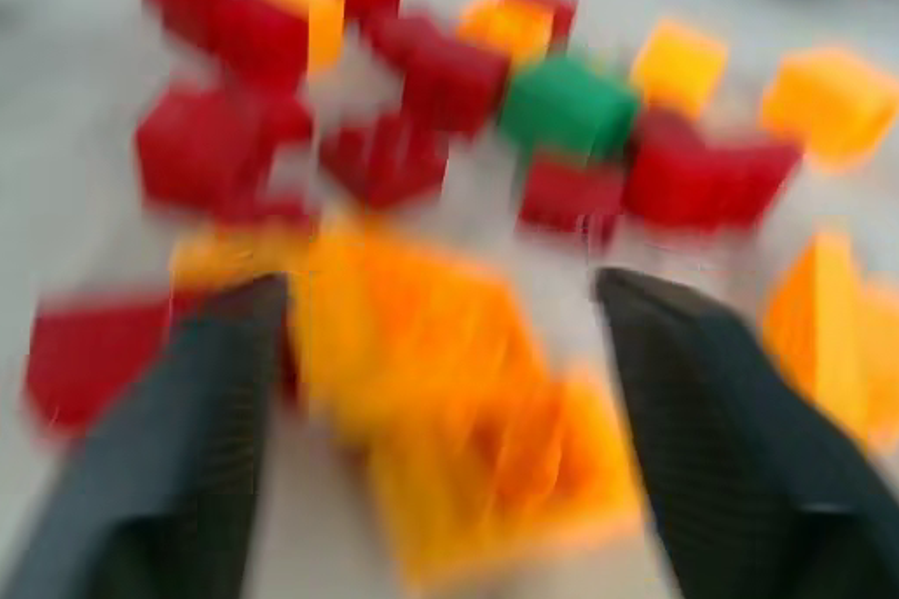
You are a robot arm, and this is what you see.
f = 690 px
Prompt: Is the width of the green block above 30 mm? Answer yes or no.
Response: yes

